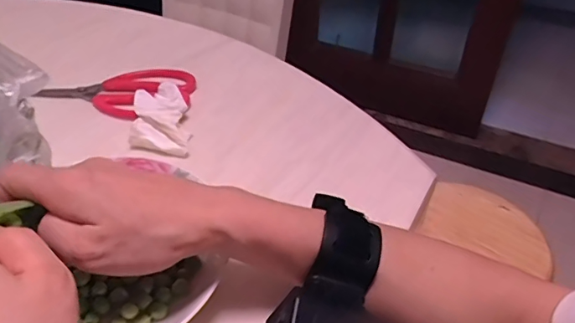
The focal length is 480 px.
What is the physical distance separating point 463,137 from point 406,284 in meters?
1.772

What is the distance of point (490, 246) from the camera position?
805 millimetres

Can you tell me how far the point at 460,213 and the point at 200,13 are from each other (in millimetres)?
853

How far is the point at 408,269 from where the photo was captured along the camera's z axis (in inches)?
11.08

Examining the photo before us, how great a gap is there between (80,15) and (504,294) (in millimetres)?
641

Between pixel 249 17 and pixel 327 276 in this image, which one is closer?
pixel 327 276

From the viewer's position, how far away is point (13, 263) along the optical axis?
0.218 meters

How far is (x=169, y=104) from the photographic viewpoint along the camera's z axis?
0.463 m

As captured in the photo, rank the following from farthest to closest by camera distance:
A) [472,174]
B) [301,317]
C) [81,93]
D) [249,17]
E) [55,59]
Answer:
[472,174] → [249,17] → [55,59] → [81,93] → [301,317]

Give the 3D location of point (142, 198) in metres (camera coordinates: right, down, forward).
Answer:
(-0.077, 0.020, 0.259)

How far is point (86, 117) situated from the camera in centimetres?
48.7

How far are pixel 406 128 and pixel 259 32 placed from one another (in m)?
0.956

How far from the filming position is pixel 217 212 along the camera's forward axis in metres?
0.266

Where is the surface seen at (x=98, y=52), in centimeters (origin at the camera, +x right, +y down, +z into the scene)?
(-24.1, -14.0, 61.7)

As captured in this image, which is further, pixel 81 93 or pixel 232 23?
pixel 232 23

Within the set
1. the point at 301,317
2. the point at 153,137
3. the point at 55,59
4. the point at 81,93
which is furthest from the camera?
the point at 55,59

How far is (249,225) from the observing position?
0.873ft

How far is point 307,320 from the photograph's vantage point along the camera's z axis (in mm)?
246

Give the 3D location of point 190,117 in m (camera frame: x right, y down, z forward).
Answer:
(-0.097, -0.044, 0.486)

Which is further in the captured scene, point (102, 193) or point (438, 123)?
point (438, 123)

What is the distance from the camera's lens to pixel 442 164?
1.720 m

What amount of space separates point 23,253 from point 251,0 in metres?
1.068

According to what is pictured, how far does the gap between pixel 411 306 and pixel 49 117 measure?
0.404 meters
